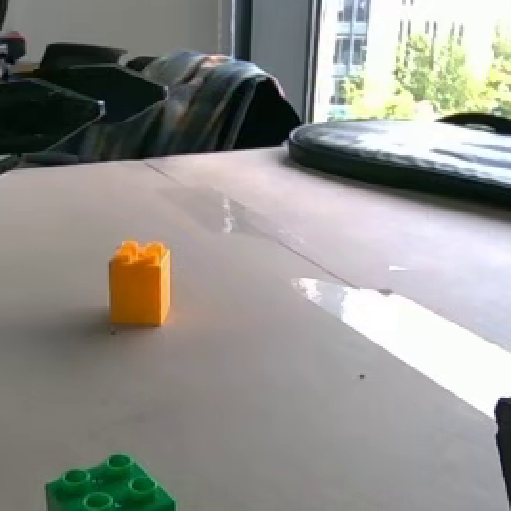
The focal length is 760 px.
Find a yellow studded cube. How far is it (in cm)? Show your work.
Pixel: (138, 270)
Edge pixels: (139, 245), (139, 324)
Apparent size = 324 - 245 = 79 px
Real size ~ 4.4 cm
Depth = focal length * real size / apparent size = 760 * 4.4 / 79 = 42.3 cm
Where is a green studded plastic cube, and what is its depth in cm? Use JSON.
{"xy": [110, 510], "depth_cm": 22.1}
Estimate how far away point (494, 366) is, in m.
0.372
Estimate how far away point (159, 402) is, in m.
0.350
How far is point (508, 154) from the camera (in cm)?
73.7
